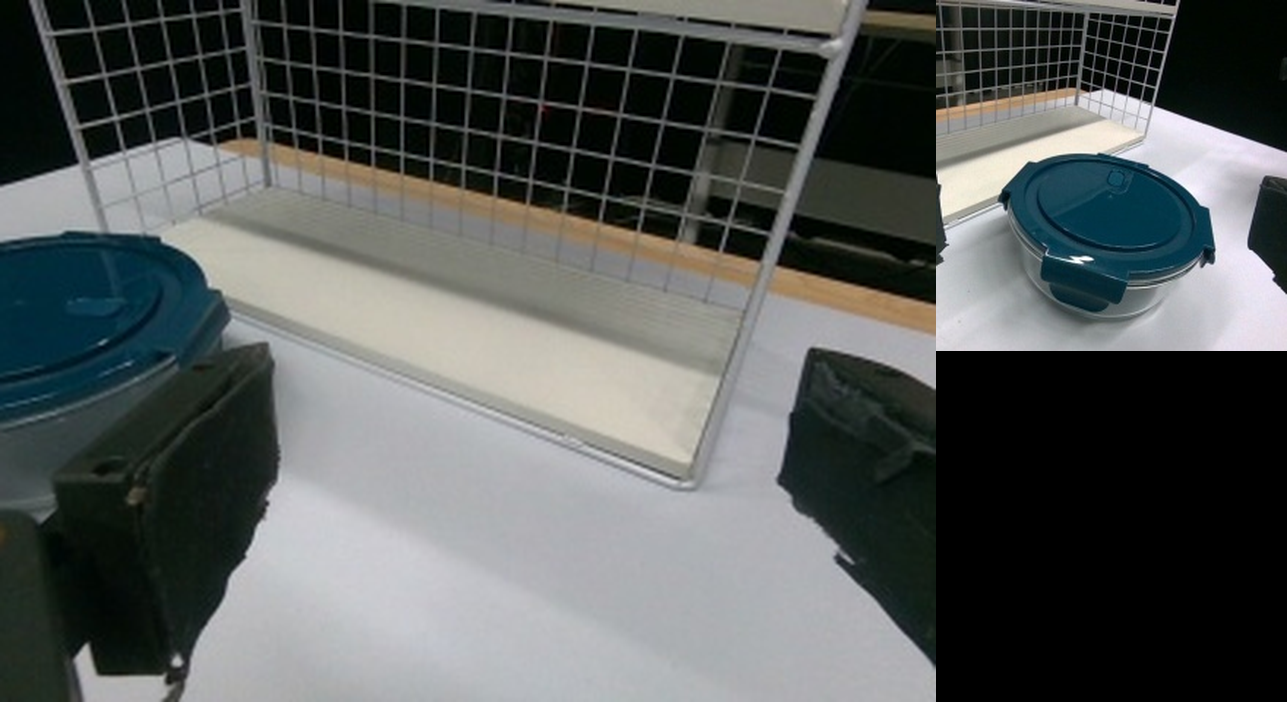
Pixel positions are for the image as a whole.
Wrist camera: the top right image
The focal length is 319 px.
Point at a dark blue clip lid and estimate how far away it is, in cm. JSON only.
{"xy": [1105, 209], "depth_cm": 22.9}
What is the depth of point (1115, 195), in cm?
24.7
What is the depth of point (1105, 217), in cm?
22.1
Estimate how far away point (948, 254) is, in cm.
26.6
